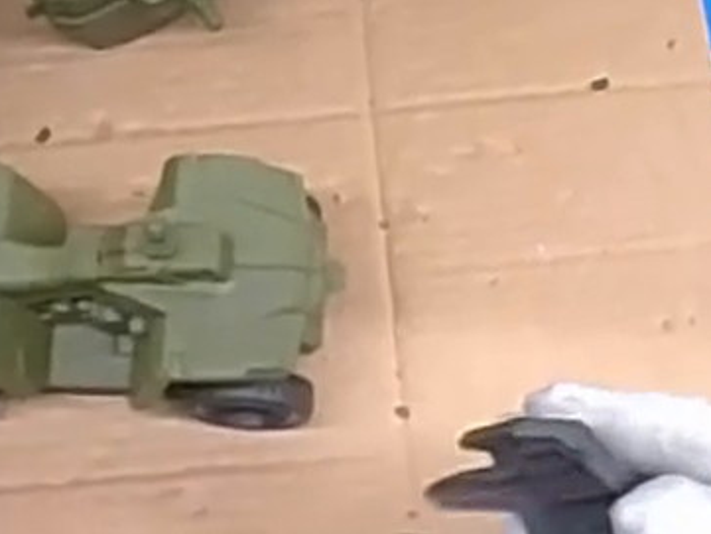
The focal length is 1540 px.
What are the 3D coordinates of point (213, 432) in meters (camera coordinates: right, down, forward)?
(-0.051, 0.060, 0.558)

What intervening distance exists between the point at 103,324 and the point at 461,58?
182mm

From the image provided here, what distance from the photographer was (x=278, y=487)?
0.545 meters

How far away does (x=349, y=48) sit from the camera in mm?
611

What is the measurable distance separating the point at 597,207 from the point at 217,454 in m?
0.169

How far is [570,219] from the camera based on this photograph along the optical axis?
583 mm

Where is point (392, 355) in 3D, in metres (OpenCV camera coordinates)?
(0.014, 0.032, 0.567)

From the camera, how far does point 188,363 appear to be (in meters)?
0.499

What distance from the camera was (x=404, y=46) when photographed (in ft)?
2.002

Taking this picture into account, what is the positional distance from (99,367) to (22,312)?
0.035 metres

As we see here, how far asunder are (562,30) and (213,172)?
16.9cm

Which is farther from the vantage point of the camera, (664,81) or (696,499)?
(664,81)

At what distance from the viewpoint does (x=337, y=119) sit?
0.602 metres

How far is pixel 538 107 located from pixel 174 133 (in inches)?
5.63

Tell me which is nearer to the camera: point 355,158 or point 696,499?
point 696,499

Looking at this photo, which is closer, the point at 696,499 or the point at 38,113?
the point at 696,499

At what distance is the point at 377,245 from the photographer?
1.910 ft

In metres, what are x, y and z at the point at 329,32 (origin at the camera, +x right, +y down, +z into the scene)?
(-0.010, -0.094, 0.613)

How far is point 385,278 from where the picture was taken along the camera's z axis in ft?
1.894

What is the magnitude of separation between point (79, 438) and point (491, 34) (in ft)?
0.735

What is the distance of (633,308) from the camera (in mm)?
569
